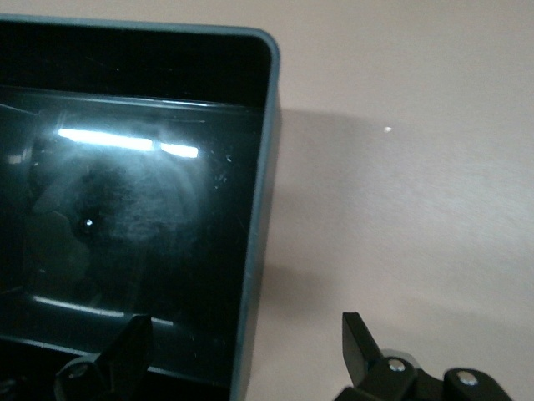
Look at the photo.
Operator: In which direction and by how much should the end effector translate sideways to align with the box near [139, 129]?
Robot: 3.7 inches to the left
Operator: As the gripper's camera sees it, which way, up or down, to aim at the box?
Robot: Up
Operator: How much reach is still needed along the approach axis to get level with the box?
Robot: About 4.4 inches
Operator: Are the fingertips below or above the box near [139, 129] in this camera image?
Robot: Below
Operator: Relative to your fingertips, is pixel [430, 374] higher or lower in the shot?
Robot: Lower
